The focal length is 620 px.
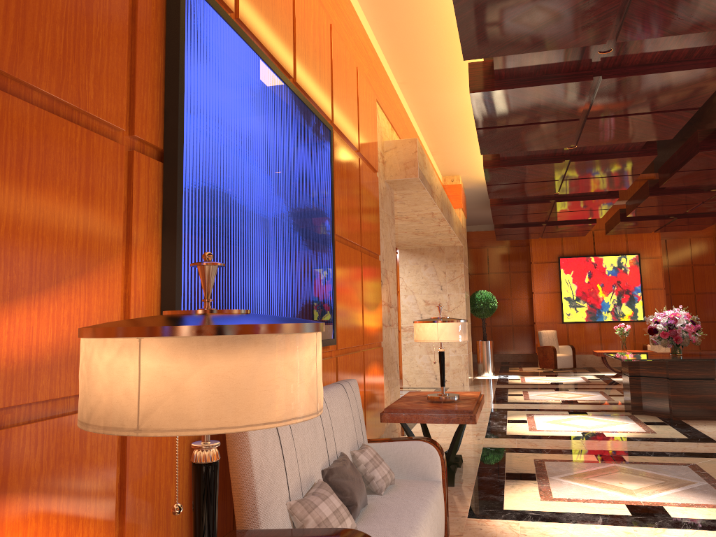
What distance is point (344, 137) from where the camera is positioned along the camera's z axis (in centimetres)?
478

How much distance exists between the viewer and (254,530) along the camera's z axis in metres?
2.12

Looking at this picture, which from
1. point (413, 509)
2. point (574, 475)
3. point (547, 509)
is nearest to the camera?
point (413, 509)

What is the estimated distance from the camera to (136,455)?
6.36 feet

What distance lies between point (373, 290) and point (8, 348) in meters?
4.10

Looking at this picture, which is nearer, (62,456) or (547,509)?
(62,456)

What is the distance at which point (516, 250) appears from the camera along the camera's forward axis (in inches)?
740

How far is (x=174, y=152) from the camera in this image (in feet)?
7.12

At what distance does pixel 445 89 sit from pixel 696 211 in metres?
7.11

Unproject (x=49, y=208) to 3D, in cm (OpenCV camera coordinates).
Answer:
(-81, -9, 162)

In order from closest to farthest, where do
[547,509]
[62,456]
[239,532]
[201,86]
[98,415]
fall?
[98,415], [62,456], [239,532], [201,86], [547,509]

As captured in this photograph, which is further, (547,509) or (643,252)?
(643,252)

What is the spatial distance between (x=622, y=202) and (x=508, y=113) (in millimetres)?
11139

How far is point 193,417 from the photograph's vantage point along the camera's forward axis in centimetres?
97

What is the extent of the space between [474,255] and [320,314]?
51.9 feet

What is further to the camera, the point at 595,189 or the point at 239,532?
the point at 595,189

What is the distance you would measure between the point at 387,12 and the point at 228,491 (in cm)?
470

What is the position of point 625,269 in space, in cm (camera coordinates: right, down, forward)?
(686, 66, 1590)

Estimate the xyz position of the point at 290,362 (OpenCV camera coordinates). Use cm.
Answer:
(-12, 20, 107)

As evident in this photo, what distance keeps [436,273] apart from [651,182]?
166 inches

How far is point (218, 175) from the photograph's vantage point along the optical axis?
2480mm

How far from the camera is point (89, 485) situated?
1.72 metres

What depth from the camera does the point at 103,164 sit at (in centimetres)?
185
